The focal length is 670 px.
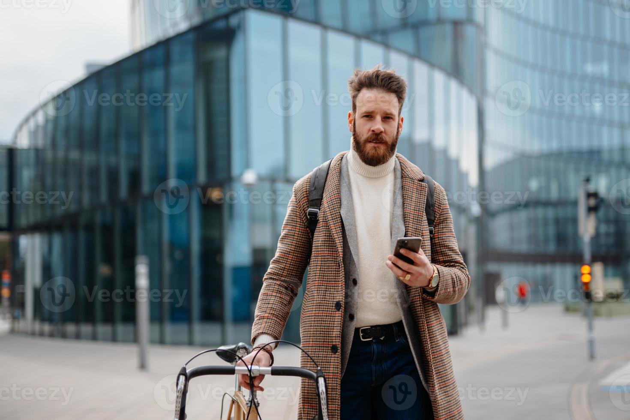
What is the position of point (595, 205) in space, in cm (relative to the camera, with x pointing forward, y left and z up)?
(1415, -595, 9)

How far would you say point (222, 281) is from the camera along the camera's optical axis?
15.6m

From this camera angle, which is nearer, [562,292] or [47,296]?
[47,296]

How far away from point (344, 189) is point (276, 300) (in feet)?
1.75

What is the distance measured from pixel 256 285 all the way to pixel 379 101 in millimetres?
13037

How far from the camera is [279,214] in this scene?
1566 centimetres

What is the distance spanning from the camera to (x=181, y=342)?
16.1m

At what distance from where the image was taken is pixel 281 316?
2.67 m

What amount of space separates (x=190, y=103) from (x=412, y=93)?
20.1 feet

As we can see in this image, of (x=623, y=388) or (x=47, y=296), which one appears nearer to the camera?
(x=623, y=388)

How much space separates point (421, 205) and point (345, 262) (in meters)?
0.39

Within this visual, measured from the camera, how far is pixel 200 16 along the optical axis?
23938 millimetres

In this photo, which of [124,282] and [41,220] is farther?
[41,220]

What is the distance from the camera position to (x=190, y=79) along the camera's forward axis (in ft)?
54.8

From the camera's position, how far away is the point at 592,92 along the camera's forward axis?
154 ft

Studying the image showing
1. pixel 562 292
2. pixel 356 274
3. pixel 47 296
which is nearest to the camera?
pixel 356 274

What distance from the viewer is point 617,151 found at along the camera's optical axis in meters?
47.3

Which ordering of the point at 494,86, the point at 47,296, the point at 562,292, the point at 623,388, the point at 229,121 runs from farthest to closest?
the point at 562,292, the point at 494,86, the point at 47,296, the point at 229,121, the point at 623,388

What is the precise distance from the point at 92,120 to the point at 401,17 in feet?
45.8

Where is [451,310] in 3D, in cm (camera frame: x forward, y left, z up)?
(1870, -384, -283)

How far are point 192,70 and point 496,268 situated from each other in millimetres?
32024

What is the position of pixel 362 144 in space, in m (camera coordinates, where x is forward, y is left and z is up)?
(2.68, -0.19, 0.26)

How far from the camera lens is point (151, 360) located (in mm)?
13586
